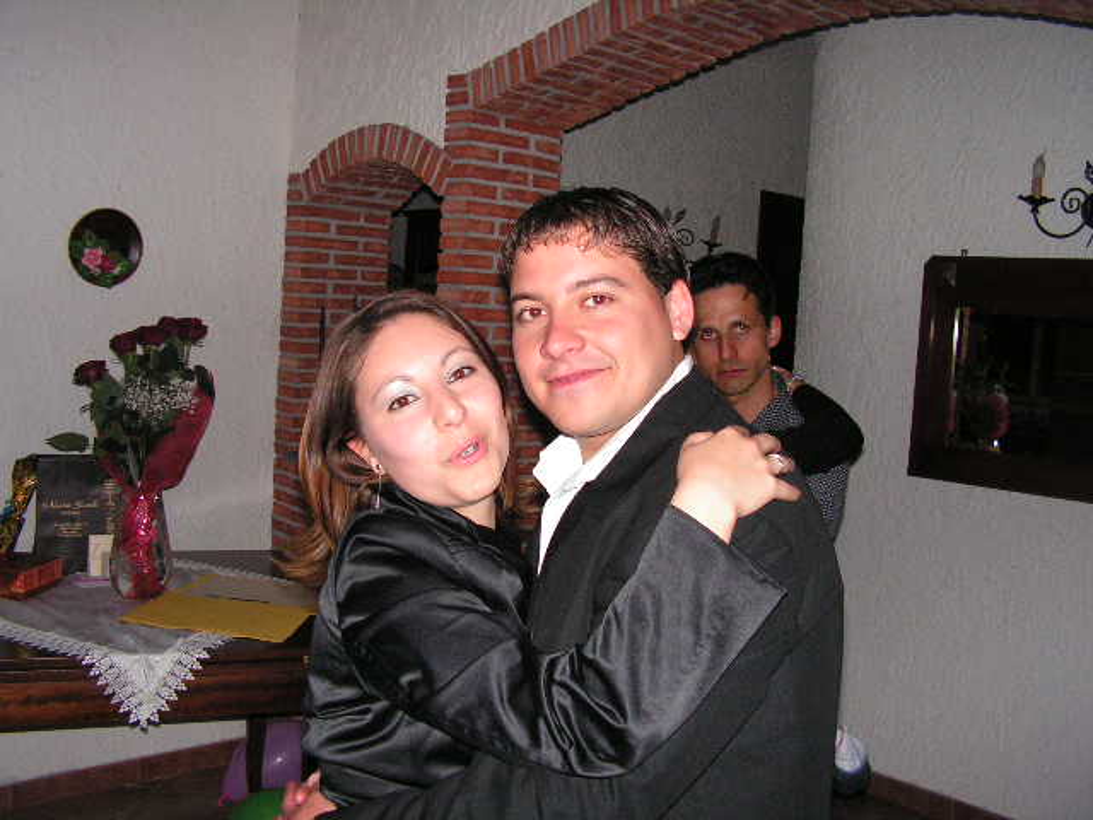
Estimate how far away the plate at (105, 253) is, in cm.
347.0
